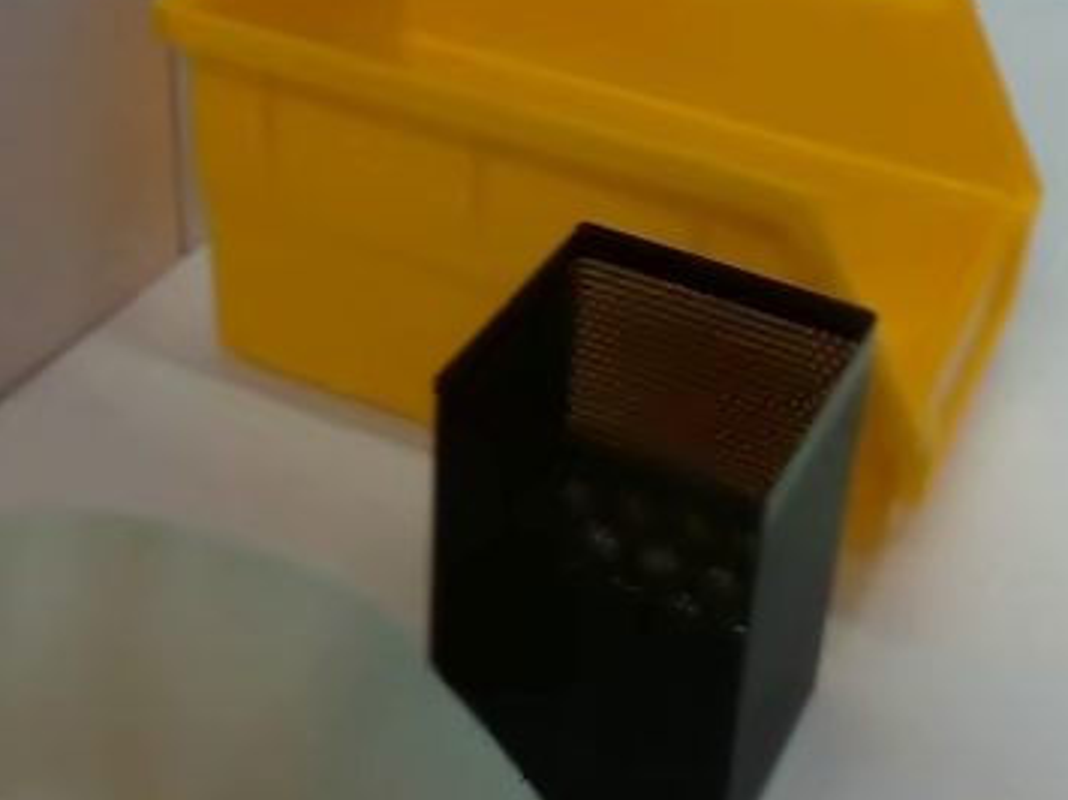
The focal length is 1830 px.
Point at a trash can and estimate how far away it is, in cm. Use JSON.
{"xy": [585, 124], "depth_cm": 43.6}
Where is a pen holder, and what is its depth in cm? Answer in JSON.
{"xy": [645, 609], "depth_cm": 36.2}
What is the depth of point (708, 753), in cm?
37.2
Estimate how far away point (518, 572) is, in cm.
37.2
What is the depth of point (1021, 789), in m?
0.422
